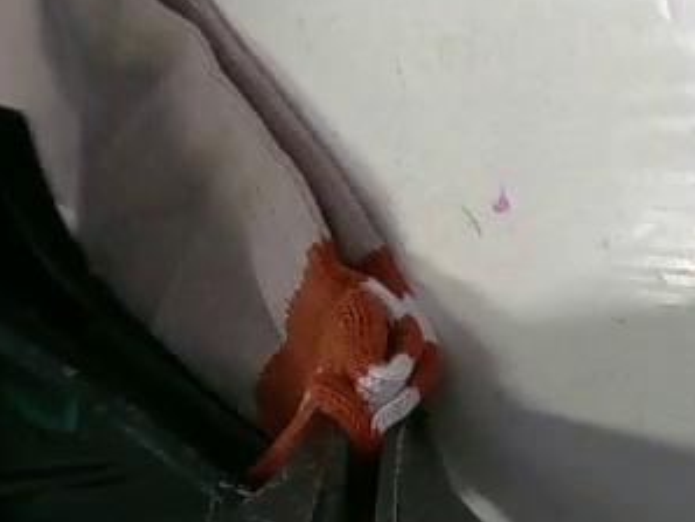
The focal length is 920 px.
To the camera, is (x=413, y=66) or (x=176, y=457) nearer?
(x=413, y=66)

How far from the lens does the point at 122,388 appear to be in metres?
0.166

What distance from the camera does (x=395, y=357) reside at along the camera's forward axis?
135mm

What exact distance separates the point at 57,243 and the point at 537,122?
122mm

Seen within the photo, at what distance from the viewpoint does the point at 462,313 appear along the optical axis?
131 millimetres

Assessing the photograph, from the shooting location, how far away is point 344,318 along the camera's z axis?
0.139 metres

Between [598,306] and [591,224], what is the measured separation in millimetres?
10

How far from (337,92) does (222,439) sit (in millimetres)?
65

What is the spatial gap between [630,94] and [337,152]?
0.193 ft

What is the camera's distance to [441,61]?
122 mm

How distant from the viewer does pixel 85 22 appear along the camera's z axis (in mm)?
202

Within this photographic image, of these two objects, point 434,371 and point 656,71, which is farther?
point 434,371

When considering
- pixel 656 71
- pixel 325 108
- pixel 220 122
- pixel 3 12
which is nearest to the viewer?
pixel 656 71

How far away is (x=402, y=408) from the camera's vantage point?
13.3 centimetres

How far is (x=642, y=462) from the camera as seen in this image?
10.9 cm

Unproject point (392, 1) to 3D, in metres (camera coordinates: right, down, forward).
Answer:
(0.006, -0.035, 0.127)

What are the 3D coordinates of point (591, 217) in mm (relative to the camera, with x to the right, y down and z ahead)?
(29, -5, 107)

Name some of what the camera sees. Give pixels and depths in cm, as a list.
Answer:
- red-white cuff [353,353]: 13.6 cm
